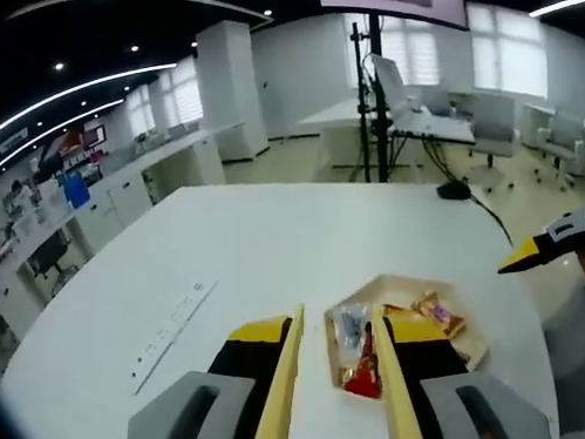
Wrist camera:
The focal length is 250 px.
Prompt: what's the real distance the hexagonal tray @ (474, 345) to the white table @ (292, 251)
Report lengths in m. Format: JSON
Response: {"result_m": 0.38}

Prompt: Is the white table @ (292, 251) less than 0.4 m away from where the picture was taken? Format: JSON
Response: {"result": false}

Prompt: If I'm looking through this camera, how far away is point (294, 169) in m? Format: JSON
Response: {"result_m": 3.36}

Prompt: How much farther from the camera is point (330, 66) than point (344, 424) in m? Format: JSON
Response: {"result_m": 3.62}

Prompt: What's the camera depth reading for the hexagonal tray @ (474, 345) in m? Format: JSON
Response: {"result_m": 0.22}

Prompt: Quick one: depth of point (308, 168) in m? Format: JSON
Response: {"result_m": 3.28}

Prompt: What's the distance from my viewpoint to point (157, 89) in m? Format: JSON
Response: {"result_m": 4.95}

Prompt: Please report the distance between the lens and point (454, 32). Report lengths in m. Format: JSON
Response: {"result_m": 2.67}

